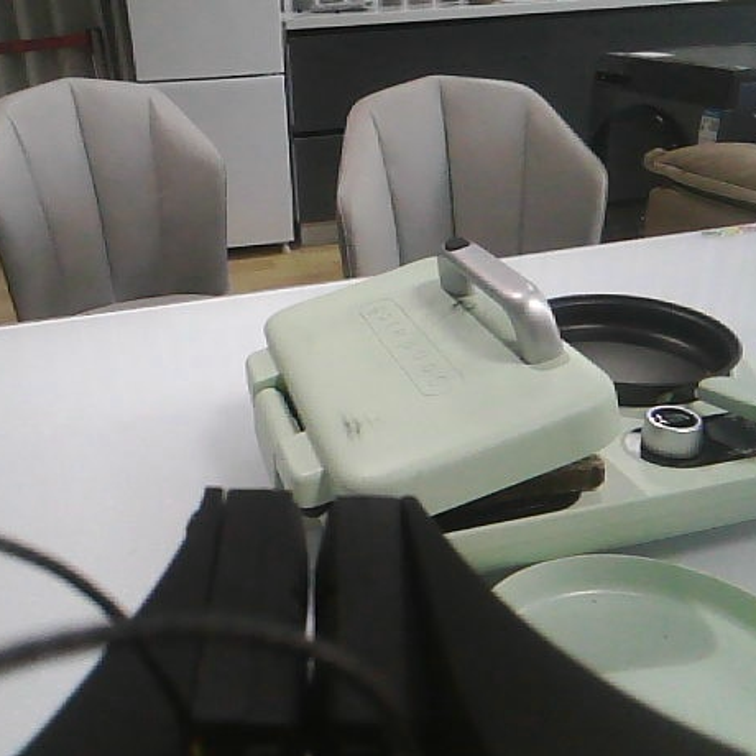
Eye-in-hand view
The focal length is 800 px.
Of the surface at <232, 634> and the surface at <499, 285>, the surface at <232, 634> is higher.
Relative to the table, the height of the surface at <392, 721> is 10.8 inches.
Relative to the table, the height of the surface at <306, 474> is 3.4 inches.
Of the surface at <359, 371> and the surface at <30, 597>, the surface at <30, 597> is lower.
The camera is 13.3 inches above the table.
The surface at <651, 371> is 2.2 inches above the table.
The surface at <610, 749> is 11.2 inches above the table.
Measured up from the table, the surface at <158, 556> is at 0.0 inches.
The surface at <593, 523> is 1.9 inches above the table.
